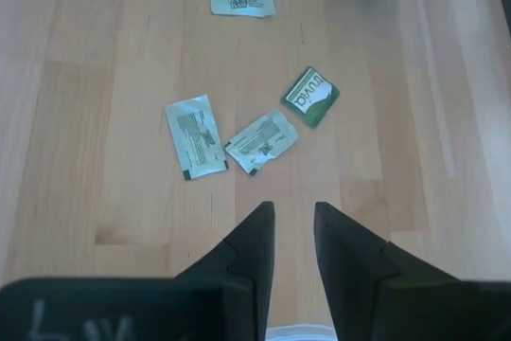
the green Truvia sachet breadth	3.8 cm.
